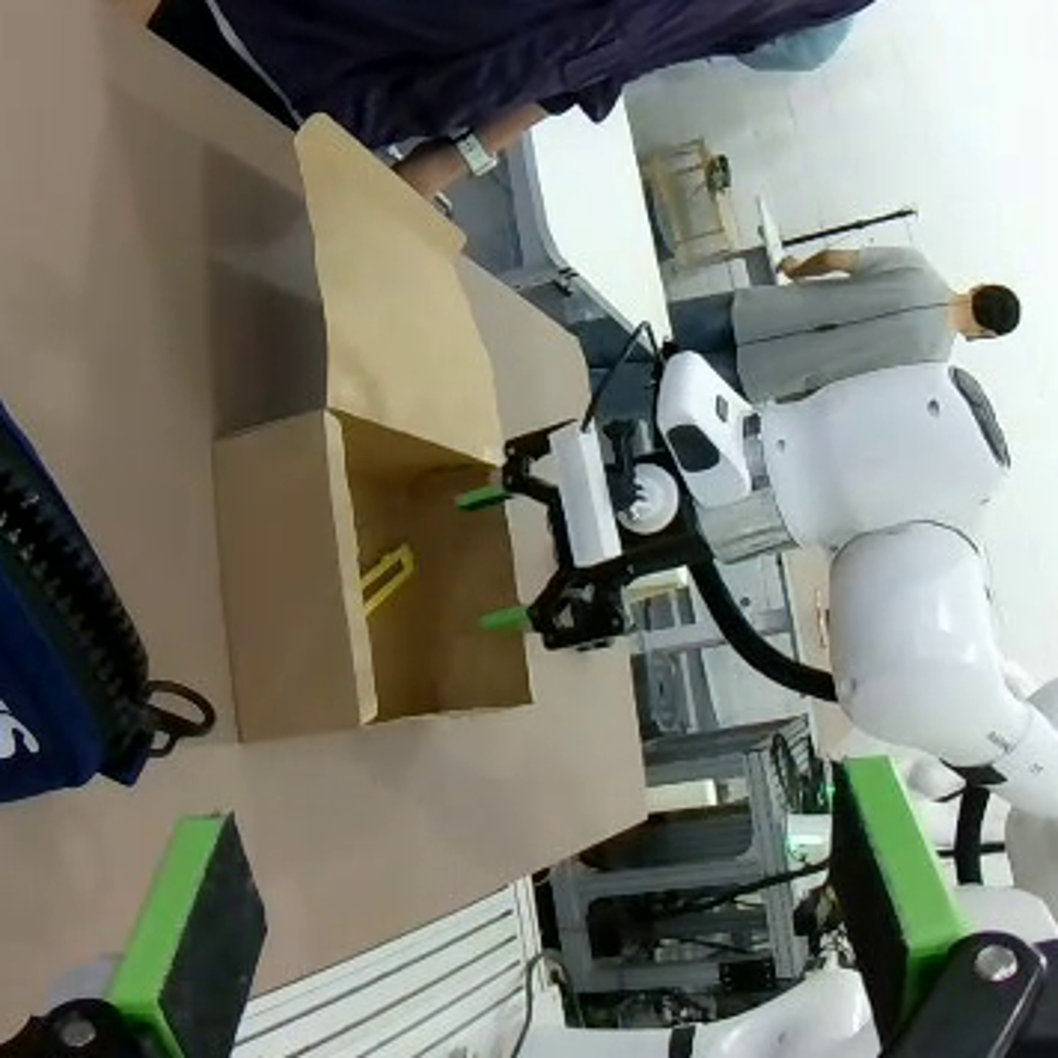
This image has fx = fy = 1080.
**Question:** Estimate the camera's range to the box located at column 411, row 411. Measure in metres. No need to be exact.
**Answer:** About 0.69 metres

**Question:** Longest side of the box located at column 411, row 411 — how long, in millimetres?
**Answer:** About 412 millimetres

